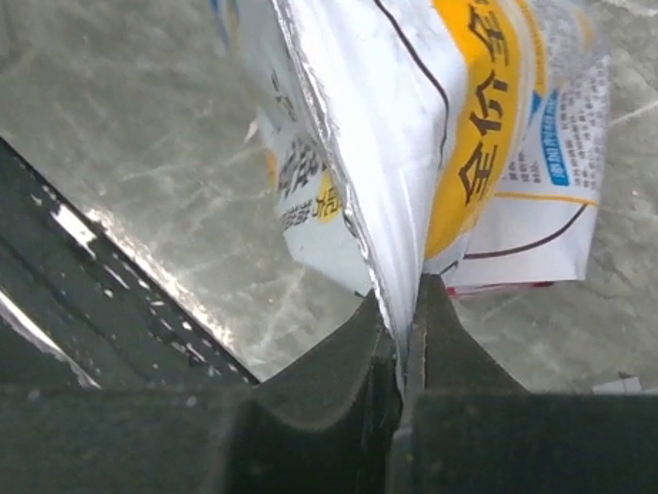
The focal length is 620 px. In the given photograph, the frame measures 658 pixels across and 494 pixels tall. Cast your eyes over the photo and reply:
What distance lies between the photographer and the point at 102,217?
1.374ft

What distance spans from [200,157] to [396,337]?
332 mm

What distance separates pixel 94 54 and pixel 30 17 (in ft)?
0.163

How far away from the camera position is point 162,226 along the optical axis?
0.415 metres

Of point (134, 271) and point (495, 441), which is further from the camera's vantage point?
point (134, 271)

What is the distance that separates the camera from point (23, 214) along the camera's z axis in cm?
42.4

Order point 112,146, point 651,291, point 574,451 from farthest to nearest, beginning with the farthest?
point 112,146, point 651,291, point 574,451

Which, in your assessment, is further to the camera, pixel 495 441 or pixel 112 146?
pixel 112 146

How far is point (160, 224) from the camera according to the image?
41.5 cm

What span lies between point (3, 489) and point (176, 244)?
0.387m

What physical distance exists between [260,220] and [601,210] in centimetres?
22.2

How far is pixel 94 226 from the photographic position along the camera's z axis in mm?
419

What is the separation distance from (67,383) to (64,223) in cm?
9.8

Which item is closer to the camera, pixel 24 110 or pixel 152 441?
pixel 152 441

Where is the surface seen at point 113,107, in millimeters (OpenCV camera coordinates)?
(-137, -91, 424)

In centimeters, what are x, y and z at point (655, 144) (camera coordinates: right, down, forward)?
(21.9, -6.8, 38.3)

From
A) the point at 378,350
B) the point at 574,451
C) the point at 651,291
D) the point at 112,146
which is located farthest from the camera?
the point at 112,146

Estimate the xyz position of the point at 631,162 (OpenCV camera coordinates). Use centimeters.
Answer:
(20.1, -5.6, 38.4)

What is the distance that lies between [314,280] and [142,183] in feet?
0.416

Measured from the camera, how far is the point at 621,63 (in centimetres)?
38.9

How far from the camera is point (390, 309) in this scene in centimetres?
11.3

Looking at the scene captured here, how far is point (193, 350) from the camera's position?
0.406m

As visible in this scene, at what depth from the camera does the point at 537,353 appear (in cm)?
38.3
